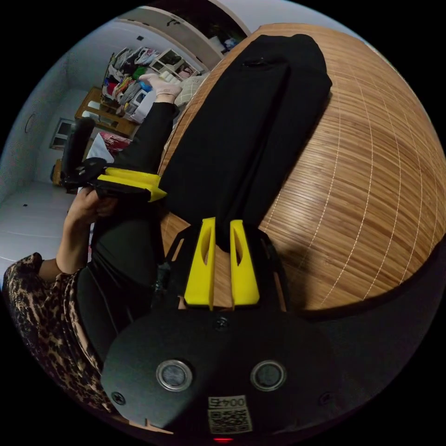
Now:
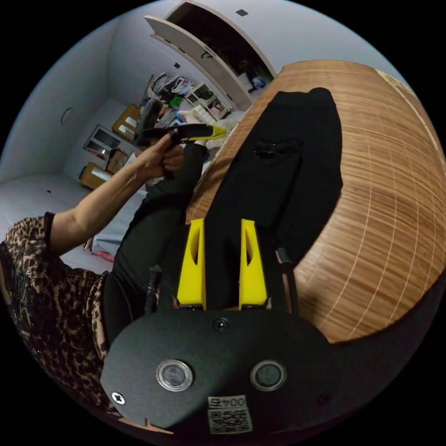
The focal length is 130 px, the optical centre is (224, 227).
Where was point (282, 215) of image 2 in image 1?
[275, 147]
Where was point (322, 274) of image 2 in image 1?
[333, 214]
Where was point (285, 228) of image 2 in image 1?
[281, 161]
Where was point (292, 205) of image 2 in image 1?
[286, 135]
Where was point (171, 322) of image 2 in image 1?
on the gripper
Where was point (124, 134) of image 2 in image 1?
[88, 119]
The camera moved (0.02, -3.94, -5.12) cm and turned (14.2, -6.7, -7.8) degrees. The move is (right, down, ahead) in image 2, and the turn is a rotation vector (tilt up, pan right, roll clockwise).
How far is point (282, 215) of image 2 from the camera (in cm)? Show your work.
In image 1: (275, 147)
Lens distortion: too large to triangulate
Estimated depth ≈ 21.7 cm
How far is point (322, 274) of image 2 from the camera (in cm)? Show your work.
In image 1: (333, 214)
Lens distortion: too large to triangulate
Estimated depth ≈ 16.7 cm
